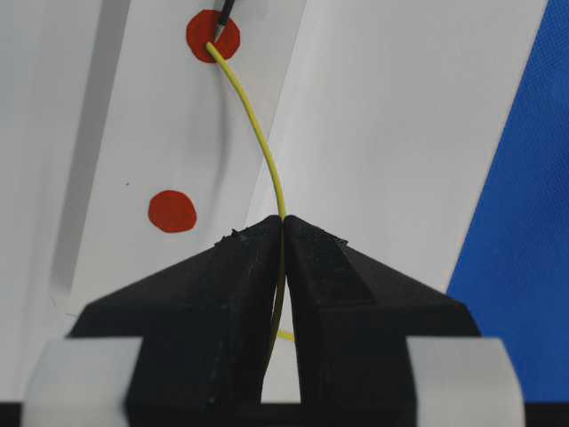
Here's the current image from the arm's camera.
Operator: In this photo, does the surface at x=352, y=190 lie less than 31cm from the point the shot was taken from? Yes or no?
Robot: yes
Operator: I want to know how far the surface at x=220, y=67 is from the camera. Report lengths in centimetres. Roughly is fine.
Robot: It's about 18cm away.
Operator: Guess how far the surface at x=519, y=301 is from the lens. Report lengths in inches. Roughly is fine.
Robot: 10in from the camera.
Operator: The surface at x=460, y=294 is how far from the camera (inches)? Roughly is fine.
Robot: Maybe 9in.
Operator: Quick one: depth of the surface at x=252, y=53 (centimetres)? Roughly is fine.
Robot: I'd estimate 19cm.
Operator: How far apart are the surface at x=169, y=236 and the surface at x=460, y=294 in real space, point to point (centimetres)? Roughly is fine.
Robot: Estimated: 13cm.
